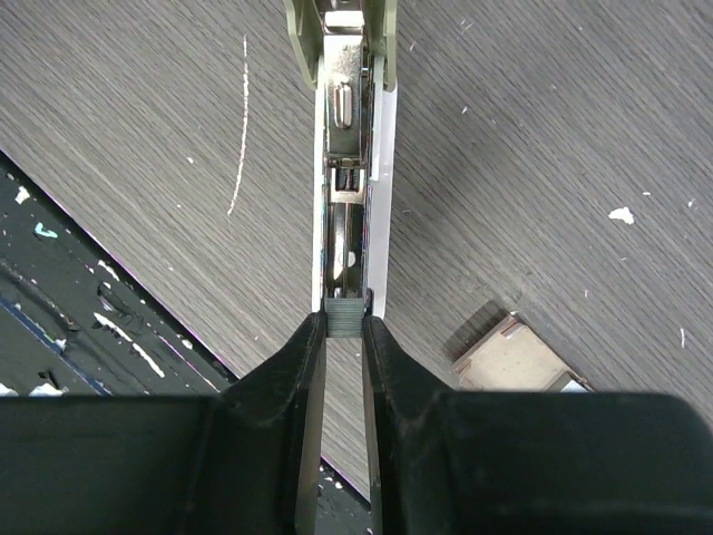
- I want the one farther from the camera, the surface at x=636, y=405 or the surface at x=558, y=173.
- The surface at x=558, y=173.
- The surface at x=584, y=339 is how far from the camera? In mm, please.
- About 205 mm.
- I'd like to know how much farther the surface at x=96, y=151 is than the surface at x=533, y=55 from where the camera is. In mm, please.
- About 33 mm.
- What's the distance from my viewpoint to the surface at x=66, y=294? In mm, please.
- About 233 mm.
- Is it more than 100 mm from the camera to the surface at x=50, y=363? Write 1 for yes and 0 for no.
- 1
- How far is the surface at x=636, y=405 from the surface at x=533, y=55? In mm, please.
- About 184 mm.
